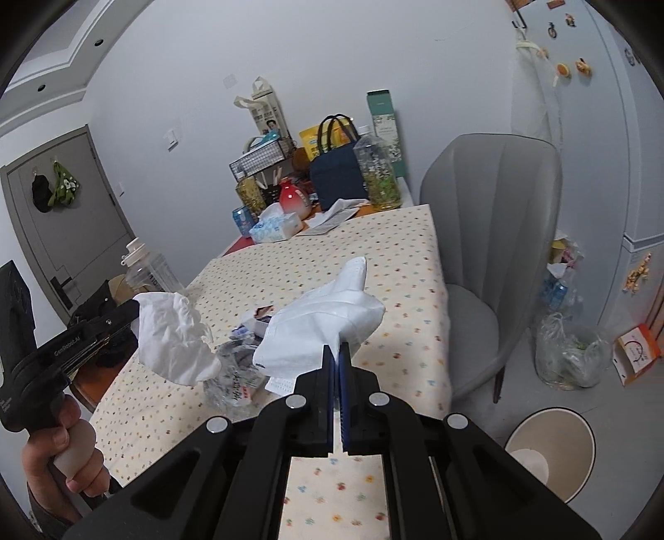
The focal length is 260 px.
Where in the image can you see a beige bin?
(552, 452)

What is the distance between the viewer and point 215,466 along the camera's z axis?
0.05 m

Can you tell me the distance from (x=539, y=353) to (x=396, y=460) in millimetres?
1060

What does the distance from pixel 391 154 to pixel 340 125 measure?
25.7 centimetres

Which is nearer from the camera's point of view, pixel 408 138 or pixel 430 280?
pixel 430 280

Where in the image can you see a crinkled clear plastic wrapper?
(236,374)

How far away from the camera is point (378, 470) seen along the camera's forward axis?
17.6 centimetres

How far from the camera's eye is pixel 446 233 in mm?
704

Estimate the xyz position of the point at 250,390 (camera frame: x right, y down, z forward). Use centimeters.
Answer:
(-9.5, 12.2, 26.8)

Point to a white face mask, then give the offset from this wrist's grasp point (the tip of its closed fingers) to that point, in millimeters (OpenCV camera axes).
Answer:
(327, 315), offset (-3, -21, 3)

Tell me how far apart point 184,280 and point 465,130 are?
1923 mm

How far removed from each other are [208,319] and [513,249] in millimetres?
700

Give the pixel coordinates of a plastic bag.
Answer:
[569,353]

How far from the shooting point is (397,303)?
346mm

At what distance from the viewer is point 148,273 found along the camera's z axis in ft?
1.51

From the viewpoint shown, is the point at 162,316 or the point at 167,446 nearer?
the point at 162,316

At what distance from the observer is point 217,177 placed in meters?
1.13

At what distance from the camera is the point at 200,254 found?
1460 millimetres

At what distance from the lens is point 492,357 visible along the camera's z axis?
506 mm

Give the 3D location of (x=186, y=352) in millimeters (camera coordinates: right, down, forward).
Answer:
(-130, 61, 196)

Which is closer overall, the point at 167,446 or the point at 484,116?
the point at 167,446

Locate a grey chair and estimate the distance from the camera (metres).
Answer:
(490, 232), 0.570 metres
